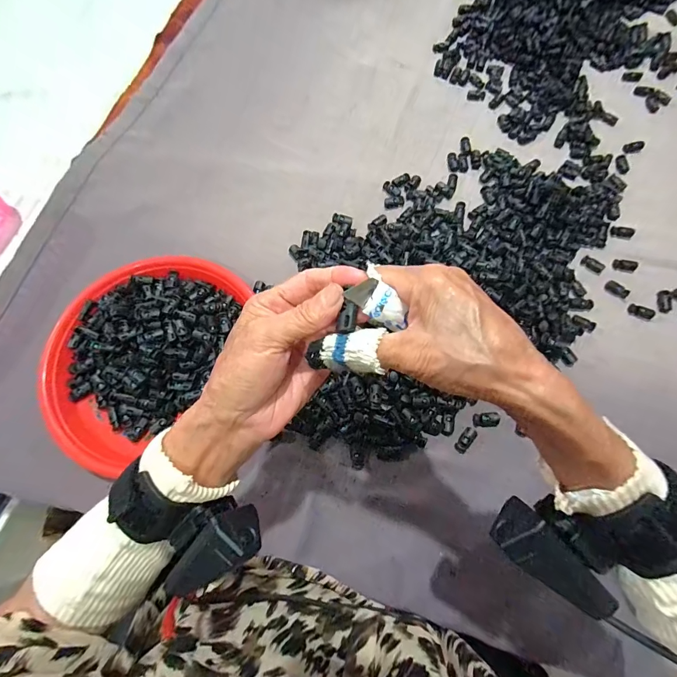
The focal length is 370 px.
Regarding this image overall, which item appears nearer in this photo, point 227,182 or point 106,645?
point 106,645

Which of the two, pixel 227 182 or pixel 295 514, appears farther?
pixel 227 182

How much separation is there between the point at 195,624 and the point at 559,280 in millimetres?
527

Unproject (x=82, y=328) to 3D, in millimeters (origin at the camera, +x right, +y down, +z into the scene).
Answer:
(-306, -12, 442)

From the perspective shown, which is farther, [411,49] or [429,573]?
[411,49]

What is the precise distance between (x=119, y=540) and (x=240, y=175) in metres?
0.495

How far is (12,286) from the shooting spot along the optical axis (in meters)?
0.480

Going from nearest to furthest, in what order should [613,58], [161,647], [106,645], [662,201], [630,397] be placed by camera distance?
[106,645]
[161,647]
[630,397]
[662,201]
[613,58]

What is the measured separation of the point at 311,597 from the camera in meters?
0.363

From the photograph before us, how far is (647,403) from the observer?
44.6 centimetres

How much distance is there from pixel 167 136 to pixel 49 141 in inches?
6.68

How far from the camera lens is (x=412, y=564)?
0.378m

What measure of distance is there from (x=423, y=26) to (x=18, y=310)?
76.3 centimetres

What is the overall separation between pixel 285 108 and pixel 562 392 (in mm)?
598

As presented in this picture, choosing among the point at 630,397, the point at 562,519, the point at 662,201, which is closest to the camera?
the point at 562,519

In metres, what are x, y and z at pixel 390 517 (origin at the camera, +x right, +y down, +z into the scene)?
(0.055, 0.192, 0.396)

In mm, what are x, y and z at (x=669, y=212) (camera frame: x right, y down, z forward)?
(462, -176, 517)

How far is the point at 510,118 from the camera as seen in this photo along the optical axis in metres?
0.571

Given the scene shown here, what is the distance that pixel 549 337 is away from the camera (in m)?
0.434

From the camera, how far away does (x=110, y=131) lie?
56.7 centimetres

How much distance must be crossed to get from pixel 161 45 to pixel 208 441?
2.373ft

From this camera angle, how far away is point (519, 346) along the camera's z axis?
189mm

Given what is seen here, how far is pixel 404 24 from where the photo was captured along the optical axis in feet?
2.088
